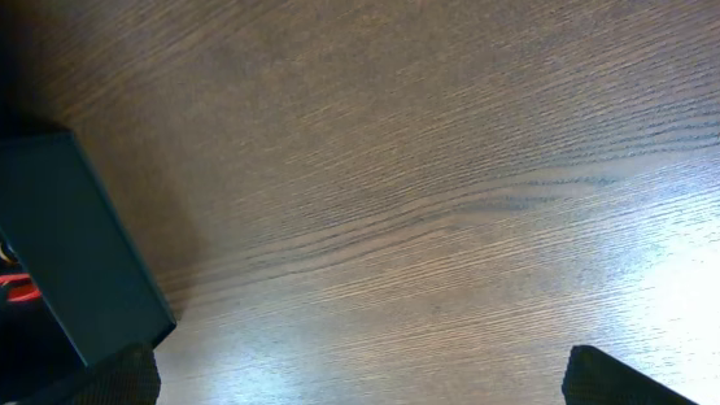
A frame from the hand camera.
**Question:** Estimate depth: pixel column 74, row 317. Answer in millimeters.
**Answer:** Maybe 287 mm.

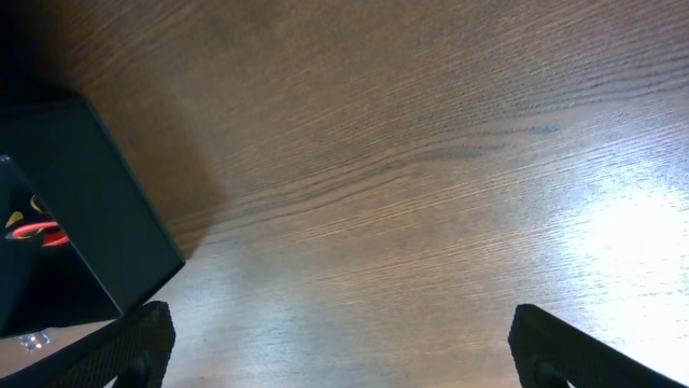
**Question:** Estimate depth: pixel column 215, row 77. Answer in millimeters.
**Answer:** Maybe 273 mm.

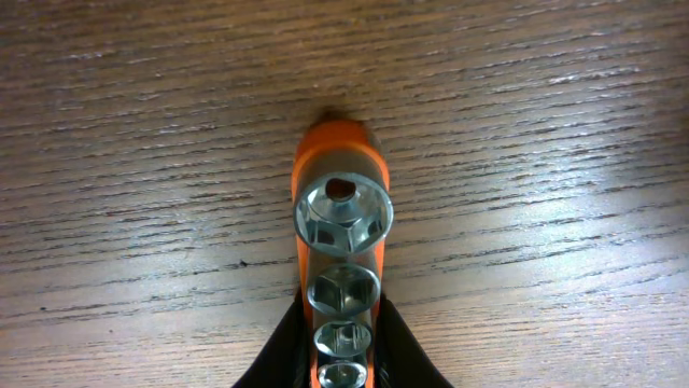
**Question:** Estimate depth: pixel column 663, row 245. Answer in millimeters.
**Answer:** Maybe 87 mm.

